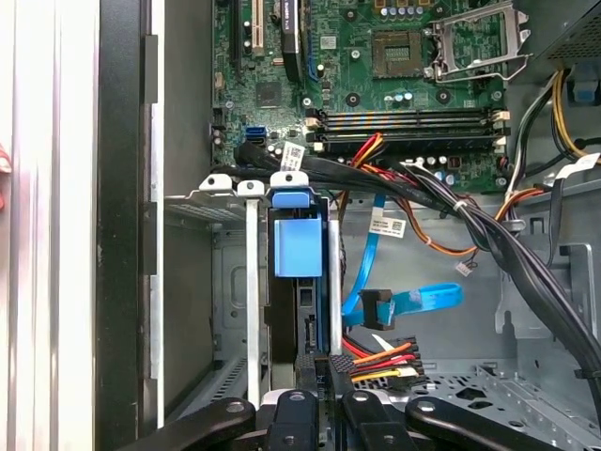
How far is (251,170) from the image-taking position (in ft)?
0.859

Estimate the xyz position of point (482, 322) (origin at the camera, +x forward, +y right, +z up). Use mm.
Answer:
(313, 155, -79)

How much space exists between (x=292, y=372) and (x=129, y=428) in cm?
7.2

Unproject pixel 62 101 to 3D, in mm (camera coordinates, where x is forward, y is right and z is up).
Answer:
(348, -222, 121)

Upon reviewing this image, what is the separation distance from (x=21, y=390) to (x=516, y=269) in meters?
0.415

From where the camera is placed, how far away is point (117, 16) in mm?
163

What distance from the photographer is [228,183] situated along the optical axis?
17.0 cm

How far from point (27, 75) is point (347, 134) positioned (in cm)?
30.9

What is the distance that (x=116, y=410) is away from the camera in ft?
0.502

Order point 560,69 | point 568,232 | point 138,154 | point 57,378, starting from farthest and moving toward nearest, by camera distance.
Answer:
point 57,378 > point 560,69 > point 568,232 > point 138,154

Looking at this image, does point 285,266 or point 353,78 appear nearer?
point 285,266

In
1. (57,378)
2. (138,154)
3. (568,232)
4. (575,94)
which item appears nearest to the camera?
(138,154)

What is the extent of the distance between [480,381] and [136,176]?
0.284 metres

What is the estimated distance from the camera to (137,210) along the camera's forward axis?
0.518ft

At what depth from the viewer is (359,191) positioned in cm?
24.9

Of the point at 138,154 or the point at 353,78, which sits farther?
the point at 353,78

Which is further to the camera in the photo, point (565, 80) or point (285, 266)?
point (565, 80)

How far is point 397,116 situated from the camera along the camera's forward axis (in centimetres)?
30.6

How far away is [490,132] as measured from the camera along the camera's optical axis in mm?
291

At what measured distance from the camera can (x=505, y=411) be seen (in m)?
0.235

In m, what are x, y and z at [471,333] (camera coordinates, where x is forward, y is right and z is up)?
(0.313, 0.147, -0.087)

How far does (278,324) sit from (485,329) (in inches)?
8.71

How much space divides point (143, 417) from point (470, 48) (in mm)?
347
